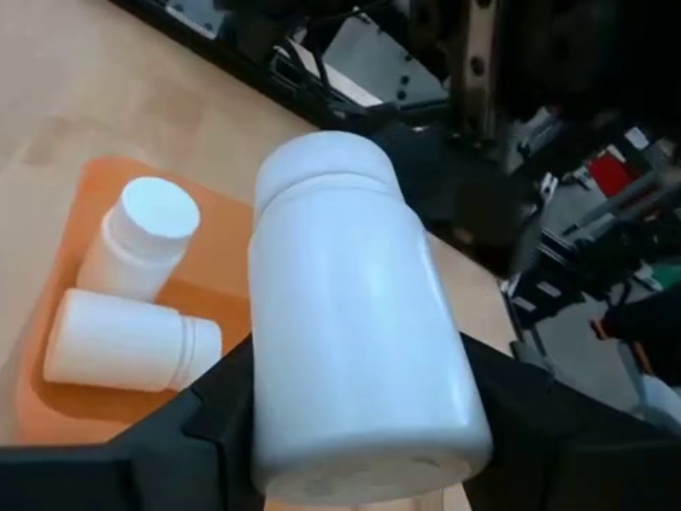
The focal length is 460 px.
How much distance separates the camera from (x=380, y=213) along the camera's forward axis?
0.090 m

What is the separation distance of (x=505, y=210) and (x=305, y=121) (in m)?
0.368

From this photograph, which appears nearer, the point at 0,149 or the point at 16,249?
the point at 16,249

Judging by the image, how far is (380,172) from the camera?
10.2 centimetres

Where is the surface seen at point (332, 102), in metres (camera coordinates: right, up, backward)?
(-0.010, 0.168, -0.507)

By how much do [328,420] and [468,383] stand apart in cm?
2.5

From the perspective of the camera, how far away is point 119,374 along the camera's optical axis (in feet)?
0.620

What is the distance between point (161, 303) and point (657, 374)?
185.2 centimetres

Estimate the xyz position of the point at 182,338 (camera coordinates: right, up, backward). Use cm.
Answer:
(-7.3, -3.8, -20.6)

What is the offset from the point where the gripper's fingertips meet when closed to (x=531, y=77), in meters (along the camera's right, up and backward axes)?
(0.058, 0.076, -0.039)

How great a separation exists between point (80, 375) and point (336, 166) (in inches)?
5.97

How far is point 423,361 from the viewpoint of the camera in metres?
0.072

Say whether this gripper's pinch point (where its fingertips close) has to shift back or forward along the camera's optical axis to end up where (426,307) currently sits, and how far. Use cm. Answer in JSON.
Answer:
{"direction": "back", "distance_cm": 3.0}

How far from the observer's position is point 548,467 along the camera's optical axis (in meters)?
0.063

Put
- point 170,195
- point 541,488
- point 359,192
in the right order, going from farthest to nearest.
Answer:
point 170,195, point 359,192, point 541,488

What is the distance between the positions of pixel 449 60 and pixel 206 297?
0.189 meters

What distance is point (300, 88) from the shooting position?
0.486 m

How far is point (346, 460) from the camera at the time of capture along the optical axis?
66 millimetres

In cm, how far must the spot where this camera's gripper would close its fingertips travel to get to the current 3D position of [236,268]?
18.9

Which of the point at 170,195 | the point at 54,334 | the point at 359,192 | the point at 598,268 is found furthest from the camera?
the point at 598,268

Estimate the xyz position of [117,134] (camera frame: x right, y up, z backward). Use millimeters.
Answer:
(-155, 84, -308)

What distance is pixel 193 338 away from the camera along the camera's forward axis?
209mm

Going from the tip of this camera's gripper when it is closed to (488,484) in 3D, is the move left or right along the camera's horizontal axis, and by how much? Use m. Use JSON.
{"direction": "right", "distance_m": 0.023}

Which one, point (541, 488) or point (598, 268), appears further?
point (598, 268)

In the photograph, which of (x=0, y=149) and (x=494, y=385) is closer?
(x=494, y=385)

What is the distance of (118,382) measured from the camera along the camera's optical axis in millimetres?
192
